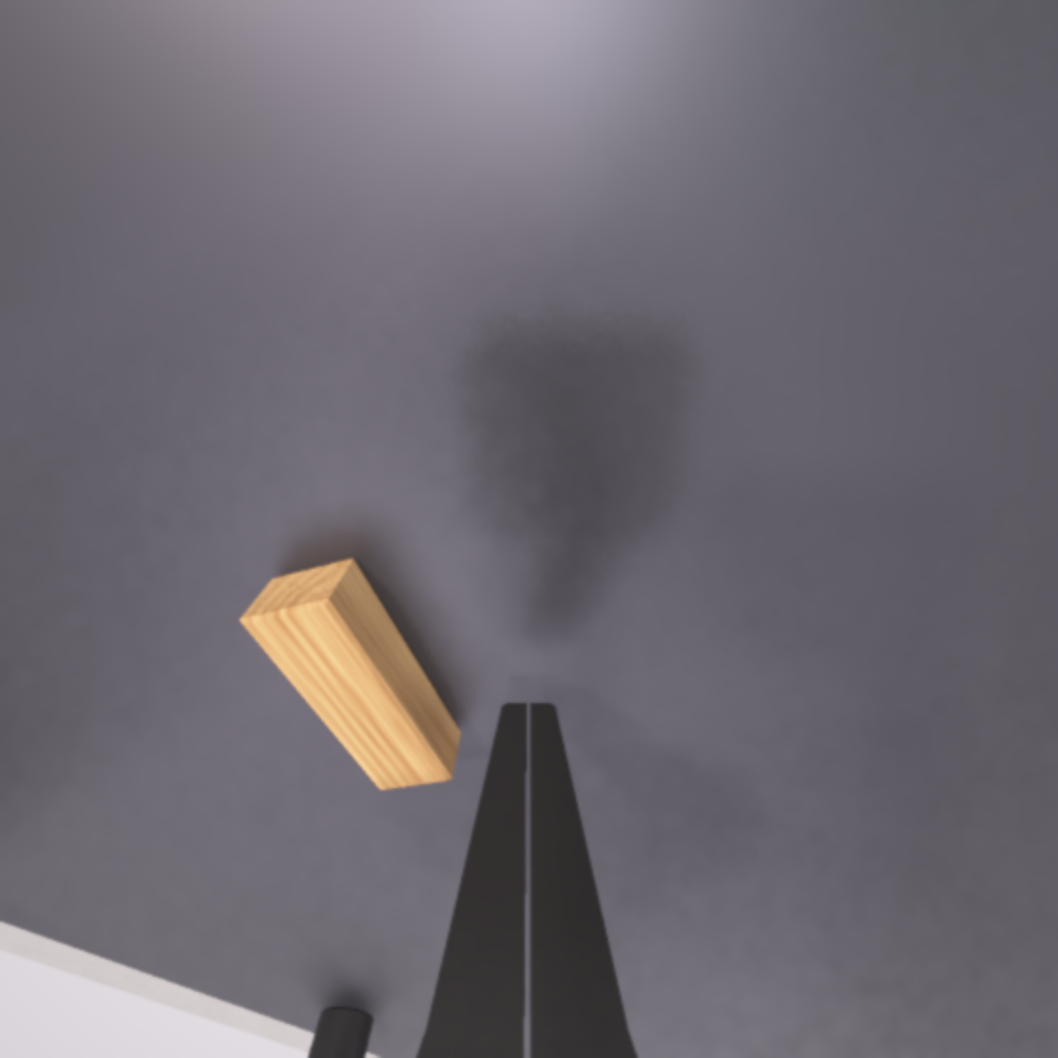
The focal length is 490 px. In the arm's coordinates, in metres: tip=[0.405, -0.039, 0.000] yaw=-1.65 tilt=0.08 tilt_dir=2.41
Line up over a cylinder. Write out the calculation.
Cylinder: pixel (341, 1034)
Spot straight below the gripper: (531, 664)
Gap right in the image ≈ -0.116 m
Gap up in the image ≈ -0.317 m
Image right, in the arm's axes = (cos(yaw), sin(yaw)) = (cos(-1.65), sin(-1.65)) = (-0.079, -0.997)
Image up, in the arm's axes = (-sin(yaw), cos(yaw)) = (0.997, -0.079)
Move = gap right · image right + gap up · image up = -0.116 · (-0.079, -0.997) + (-0.317) · (0.997, -0.079) = (-0.307, 0.141) m
New position = tip + move = (0.405, -0.039) + (-0.307, 0.141) = (0.098, 0.102) m
Distance to move = √((-0.307)² + 0.141²) = 0.338 m
Lined up already (within 0.02 m)? 0.338 ≥ 0.02, so no
